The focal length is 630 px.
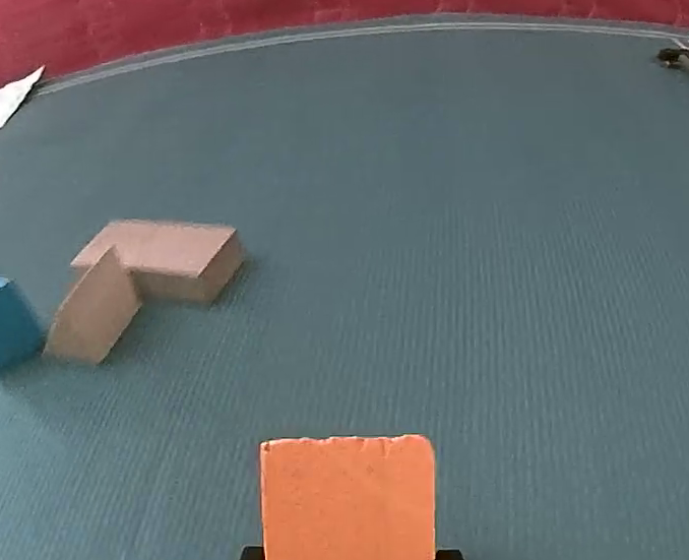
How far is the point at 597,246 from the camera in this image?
207mm

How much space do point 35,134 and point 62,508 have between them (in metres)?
0.33

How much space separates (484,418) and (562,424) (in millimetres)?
20

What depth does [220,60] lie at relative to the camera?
438 millimetres

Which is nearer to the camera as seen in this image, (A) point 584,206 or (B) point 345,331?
(B) point 345,331

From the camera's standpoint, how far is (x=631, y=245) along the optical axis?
0.675 feet

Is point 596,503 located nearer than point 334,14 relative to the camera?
Yes

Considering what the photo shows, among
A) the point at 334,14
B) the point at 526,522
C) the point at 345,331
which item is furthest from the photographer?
the point at 334,14

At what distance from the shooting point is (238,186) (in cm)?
27.2

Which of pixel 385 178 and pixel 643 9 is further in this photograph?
pixel 643 9

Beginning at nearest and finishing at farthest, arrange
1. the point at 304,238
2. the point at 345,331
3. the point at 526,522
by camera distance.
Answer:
the point at 526,522 < the point at 345,331 < the point at 304,238

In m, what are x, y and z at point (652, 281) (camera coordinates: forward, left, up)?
(0.190, -0.101, 0.003)

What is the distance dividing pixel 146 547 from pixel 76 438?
1.87 inches

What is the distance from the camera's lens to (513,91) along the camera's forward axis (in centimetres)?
32.5

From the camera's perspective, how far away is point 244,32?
49.6cm

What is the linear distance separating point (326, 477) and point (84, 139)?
1.083 ft

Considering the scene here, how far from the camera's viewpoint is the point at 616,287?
18.9cm

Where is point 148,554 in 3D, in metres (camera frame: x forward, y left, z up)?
(0.134, 0.047, -0.063)

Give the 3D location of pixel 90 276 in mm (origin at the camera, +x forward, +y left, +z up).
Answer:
(190, 80, 3)

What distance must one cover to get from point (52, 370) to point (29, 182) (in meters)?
0.18

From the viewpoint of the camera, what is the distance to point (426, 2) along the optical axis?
0.47 m

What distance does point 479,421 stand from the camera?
154 millimetres
